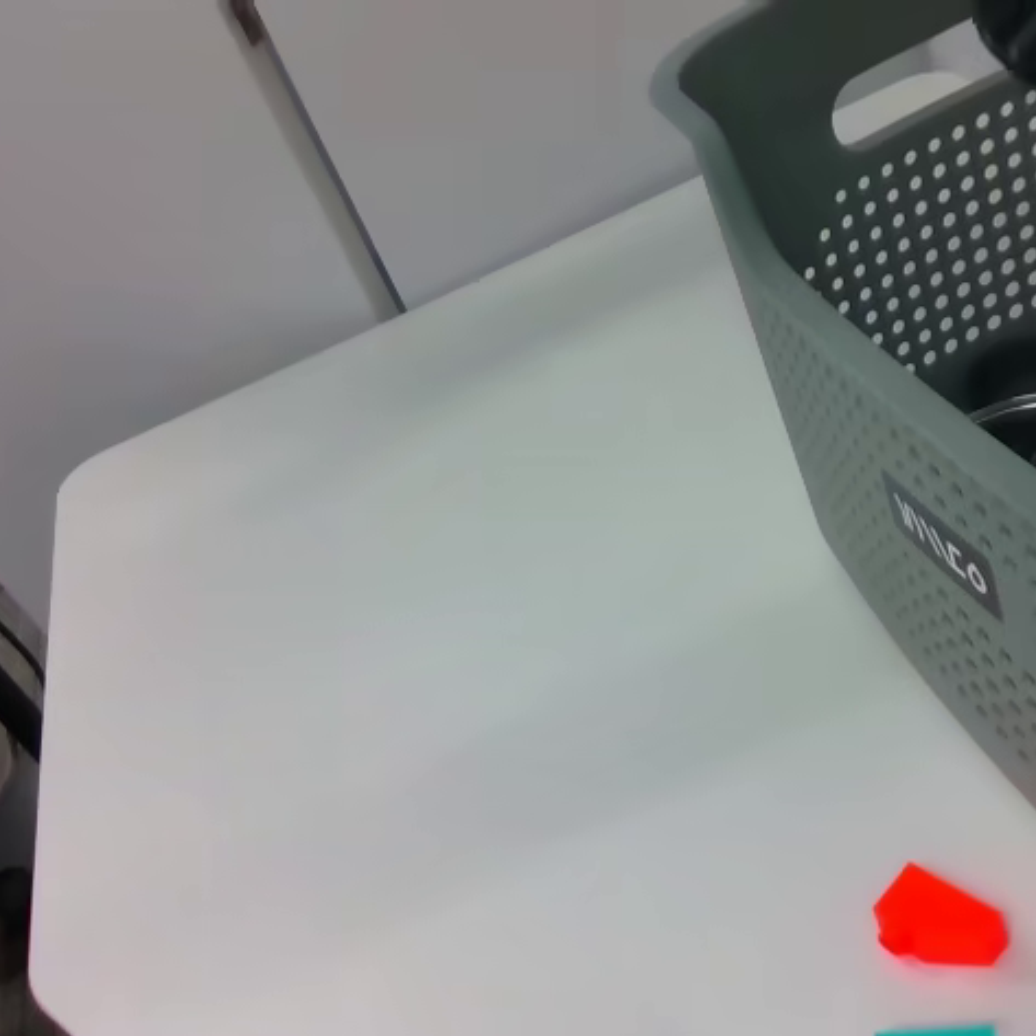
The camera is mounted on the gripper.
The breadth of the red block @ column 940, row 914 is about 1 inch.
